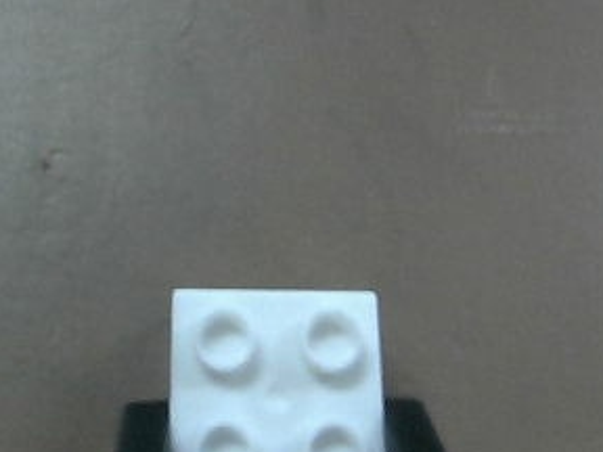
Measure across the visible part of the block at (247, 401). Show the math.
Actual span ≈ 3.2 cm
Opposite edges: (170, 401), (382, 401)
Span in pixels = 382 - 170 = 212 px
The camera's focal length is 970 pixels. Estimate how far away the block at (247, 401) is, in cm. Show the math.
Distance = focal length * actual span / span in pixels = 970 * 3.2 / 212 = 14.6 cm
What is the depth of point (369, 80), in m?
0.188
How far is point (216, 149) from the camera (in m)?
0.182
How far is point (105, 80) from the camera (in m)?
0.187
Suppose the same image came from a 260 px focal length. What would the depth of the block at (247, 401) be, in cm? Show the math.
Distance = focal length * actual span / span in pixels = 260 * 3.2 / 212 = 3.9 cm
